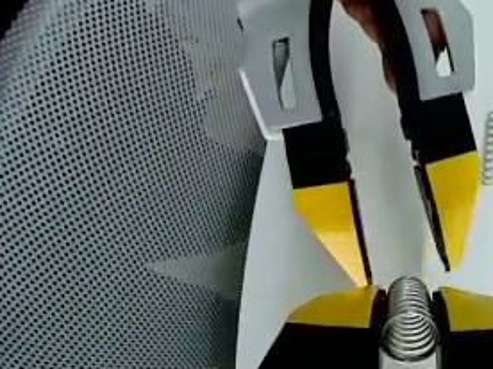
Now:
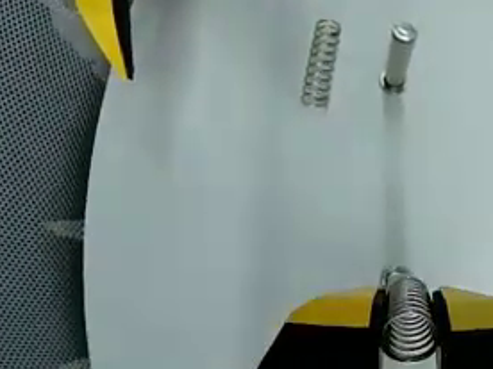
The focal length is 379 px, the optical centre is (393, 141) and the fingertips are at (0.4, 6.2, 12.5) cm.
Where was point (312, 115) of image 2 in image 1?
[491, 193]
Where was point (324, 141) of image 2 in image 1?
out of view
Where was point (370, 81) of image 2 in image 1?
out of view
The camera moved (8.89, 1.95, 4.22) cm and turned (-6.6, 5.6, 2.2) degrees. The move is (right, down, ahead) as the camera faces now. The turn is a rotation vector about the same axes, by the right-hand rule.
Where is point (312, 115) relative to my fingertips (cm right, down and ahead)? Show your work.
Same point in image 1: (491, 193)
Lens distortion: small
With the camera's turn undone = (491, 193) rotated by (6.6, -5.6, -2.2) degrees = (453, 145)
Disparity in x = 453 - 312 = 141 px
Pixels from centre = 453 - 393 = 60 px
Depth = (focal length * move right - pixels from centre * move ahead) / disparity = (379 * 8.89 - 60 * 4.22) / 141 = (3369.31 - 253.2) / 141 = 3116.11 / 141 = 22.1 cm
Right of the camera = (x - centre x) * depth / focal length = (312 - 393) * 22.1 / 379 = -4.7 cm
Down from the camera = (y - centre y) * depth / focal length = (115 - 141) * 22.1 / 379 = -1.5 cm
From the fingertips = (right, down, depth) - fingertips = (-4.7, -1.5, 22.1) - (0.4, 6.2, 12.5) = (-5.1, -7.7, 9.6) cm
Between the fingers? no
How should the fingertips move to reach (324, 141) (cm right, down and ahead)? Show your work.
Same point in image 1: out of view, so can't triangulate
Depth ≈ 21.1 cm
Right of the camera = (x - centre x) * depth / focal length = (324 - 393) * 21.1 / 379 = -3.8 cm
Down from the camera = (y - centre y) * depth / focal length = (141 - 141) * 21.1 / 379 = 0.0 cm
From the fingertips = (right, down, depth) - fingertips = (-3.8, 0.0, 21.1) - (0.4, 6.2, 12.5) = (-4.2, -6.2, 8.6) cm
Between the fingers? no
